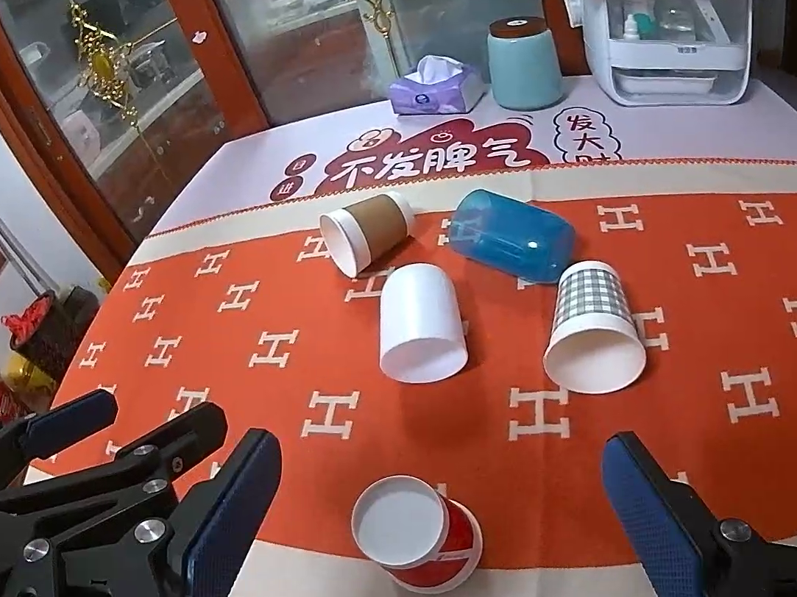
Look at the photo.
By the rule that equal-sized things look smaller with distance, which of two equal-sized objects at these positions would seem largest, the red paper cup at pixel (411, 529) or the white cup at pixel (423, 343)?
Options: the red paper cup | the white cup
Answer: the red paper cup
Were the two exactly the same model, which would appear tinier in this gripper's view, the white cup at pixel (423, 343) or the red paper cup at pixel (411, 529)?
Options: the red paper cup | the white cup
Answer: the white cup
